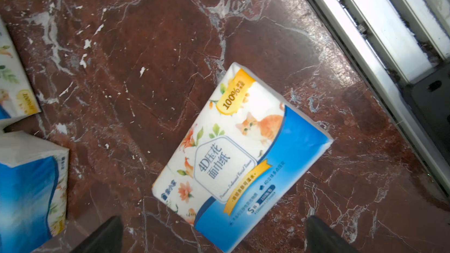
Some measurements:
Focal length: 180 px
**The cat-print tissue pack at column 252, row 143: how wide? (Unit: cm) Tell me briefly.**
About 8.6 cm, judging by the image.

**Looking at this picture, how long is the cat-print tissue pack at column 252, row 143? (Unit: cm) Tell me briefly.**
Best guess, 12.5 cm.

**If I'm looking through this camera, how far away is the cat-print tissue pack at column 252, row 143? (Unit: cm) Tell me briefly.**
Maybe 13.4 cm.

